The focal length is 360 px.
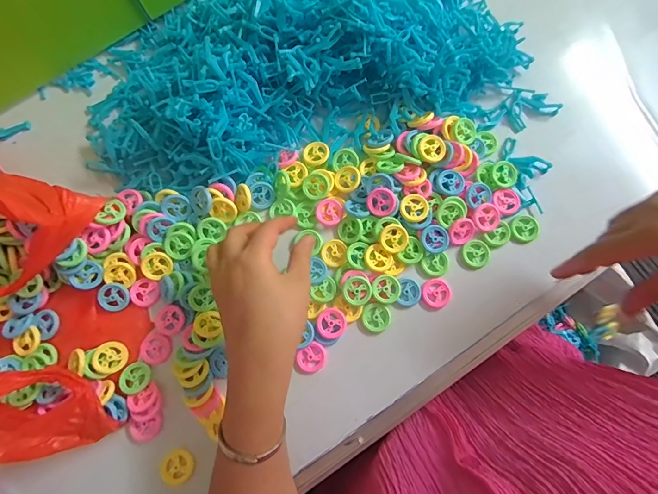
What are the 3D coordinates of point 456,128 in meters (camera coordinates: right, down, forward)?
(0.139, -0.129, 0.385)

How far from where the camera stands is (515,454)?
0.935 ft

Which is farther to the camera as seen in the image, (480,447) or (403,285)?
(403,285)

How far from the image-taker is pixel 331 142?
16.31 inches

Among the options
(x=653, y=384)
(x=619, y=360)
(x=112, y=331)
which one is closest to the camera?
(x=653, y=384)

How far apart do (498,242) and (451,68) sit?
19.2 cm

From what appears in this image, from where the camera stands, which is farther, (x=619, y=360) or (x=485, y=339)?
(x=619, y=360)

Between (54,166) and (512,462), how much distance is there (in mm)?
540

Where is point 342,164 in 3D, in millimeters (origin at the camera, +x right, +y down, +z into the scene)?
(16, -92, 402)

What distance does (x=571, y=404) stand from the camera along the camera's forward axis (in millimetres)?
309

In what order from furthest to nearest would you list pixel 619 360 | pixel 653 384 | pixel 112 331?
pixel 619 360, pixel 112 331, pixel 653 384

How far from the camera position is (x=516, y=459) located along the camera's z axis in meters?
0.280

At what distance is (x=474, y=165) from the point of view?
38.7 cm

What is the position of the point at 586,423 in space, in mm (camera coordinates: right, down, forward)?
(209, 142, 288)

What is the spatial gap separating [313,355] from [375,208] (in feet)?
0.532

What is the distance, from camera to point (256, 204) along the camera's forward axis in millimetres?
394

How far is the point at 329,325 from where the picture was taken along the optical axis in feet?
1.200

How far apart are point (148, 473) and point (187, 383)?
0.119 m

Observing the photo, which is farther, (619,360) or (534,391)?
(619,360)

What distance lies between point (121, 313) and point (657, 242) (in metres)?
0.473

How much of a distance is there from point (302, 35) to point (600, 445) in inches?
17.81

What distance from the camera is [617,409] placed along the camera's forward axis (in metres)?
0.289

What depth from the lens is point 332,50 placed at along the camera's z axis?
0.386 metres
